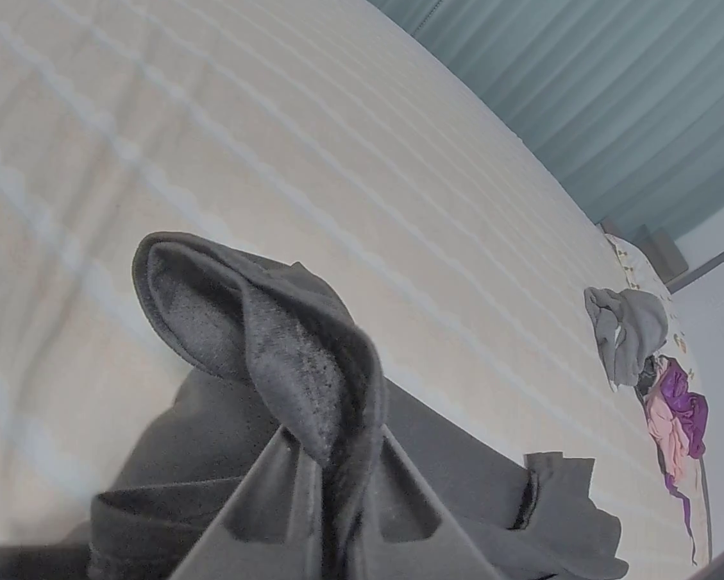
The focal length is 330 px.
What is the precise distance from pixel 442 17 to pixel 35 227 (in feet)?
5.276

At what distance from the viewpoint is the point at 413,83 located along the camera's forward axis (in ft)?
2.050

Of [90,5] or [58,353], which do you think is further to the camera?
[90,5]

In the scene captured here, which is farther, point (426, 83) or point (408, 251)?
point (426, 83)

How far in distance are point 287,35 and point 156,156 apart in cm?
35.2

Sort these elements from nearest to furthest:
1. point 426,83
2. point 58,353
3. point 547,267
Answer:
point 58,353, point 547,267, point 426,83

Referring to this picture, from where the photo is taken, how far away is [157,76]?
21.5 cm

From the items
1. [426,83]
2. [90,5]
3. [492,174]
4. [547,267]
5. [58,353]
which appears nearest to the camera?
[58,353]

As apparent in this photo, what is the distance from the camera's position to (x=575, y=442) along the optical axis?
1.139 ft

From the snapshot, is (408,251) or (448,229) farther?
(448,229)

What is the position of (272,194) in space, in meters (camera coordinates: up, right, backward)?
(0.073, -0.068, -0.241)

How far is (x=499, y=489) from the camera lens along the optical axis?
23.3cm

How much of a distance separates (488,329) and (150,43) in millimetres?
442

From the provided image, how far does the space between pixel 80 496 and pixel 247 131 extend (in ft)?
0.898

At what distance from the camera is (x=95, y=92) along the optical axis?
0.567ft

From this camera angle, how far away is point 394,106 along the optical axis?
1.564 ft

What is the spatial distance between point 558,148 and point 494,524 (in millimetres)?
1641

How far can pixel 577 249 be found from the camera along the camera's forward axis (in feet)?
2.541

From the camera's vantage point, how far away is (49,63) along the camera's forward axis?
153 mm

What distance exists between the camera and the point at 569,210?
98.1cm

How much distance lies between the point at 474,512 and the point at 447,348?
0.129m

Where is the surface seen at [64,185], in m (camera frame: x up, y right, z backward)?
(0.056, -0.173, -0.143)

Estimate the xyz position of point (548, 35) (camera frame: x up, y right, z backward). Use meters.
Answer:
(1.024, 0.810, -1.043)
